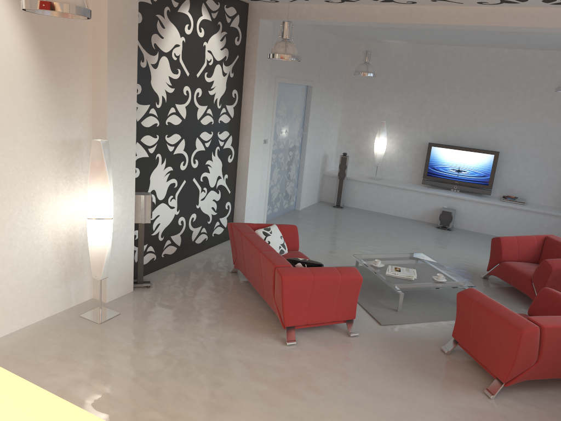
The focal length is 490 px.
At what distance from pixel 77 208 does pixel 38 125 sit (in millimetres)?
934

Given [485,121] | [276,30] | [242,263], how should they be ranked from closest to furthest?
1. [242,263]
2. [276,30]
3. [485,121]

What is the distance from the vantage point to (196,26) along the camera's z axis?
5964 millimetres

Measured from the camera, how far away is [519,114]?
938 centimetres

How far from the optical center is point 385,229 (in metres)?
9.08

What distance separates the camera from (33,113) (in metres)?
4.24

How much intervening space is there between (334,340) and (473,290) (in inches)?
56.5

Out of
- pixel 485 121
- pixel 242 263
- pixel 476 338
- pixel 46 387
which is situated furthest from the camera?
pixel 485 121

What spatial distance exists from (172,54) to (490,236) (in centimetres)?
683

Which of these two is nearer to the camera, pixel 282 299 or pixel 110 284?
pixel 282 299

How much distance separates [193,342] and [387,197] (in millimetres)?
6611

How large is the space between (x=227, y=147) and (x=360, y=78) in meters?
4.79

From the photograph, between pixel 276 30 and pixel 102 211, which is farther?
pixel 276 30

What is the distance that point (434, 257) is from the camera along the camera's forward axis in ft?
25.4

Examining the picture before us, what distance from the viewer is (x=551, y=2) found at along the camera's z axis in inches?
196

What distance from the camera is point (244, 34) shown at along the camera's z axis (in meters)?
6.91

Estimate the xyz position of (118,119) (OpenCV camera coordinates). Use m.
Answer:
(-1.62, -0.91, 4.86)

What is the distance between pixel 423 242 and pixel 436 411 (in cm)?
487

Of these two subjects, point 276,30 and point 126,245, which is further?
point 276,30

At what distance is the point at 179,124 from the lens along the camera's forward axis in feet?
19.8

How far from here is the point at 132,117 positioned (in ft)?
16.5

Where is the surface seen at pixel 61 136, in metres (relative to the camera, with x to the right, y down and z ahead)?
(-2.05, -0.69, 4.54)

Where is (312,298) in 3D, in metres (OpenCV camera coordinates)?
(0.32, 0.87, 4.79)
